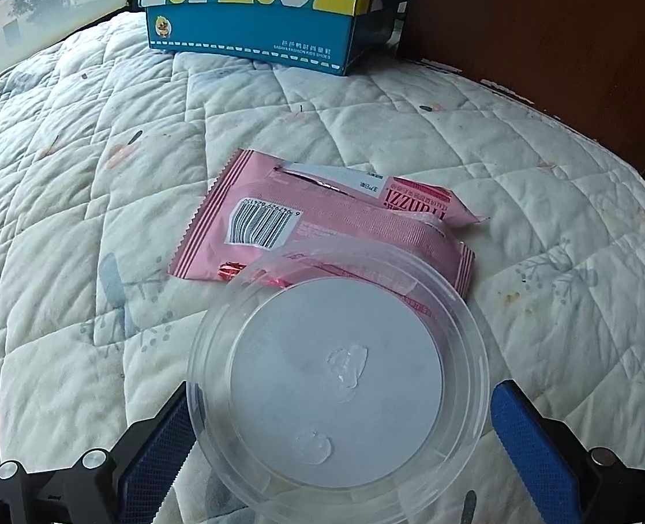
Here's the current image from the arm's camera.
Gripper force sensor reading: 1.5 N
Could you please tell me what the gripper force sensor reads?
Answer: 1.5 N
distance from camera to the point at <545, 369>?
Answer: 132 mm
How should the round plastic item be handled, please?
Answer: Grip its rim gently, without squeezing hard
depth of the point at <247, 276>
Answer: 133 mm
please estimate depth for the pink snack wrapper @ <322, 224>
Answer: 141 mm
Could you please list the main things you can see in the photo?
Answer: Plastic container, packets, box, quilted cover, gripper
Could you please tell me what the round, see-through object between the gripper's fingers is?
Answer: A clear plastic container or lid
